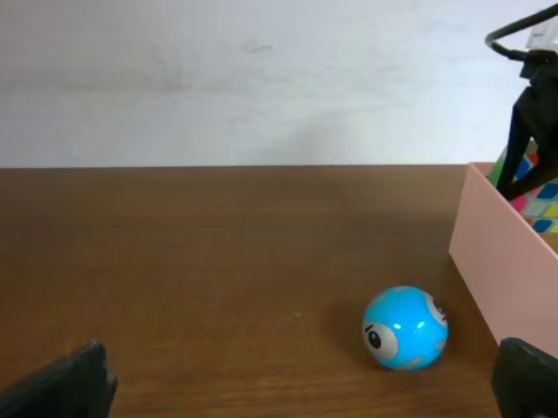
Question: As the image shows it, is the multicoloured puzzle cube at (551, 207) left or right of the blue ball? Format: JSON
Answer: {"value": "right"}

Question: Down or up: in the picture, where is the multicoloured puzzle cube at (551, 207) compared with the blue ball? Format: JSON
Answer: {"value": "up"}

